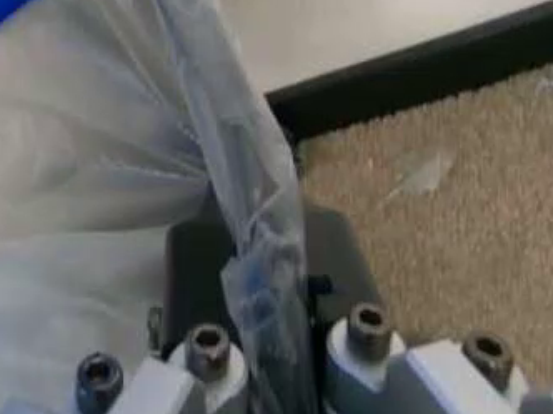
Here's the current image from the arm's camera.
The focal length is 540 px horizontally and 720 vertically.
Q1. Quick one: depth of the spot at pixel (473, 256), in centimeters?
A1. 43.9

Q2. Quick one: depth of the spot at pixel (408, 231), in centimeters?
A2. 45.9

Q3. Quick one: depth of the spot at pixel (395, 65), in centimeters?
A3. 48.5

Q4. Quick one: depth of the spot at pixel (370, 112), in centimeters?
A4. 50.9

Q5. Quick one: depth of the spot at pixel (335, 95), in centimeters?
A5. 49.5

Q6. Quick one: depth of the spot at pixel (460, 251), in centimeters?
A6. 44.3

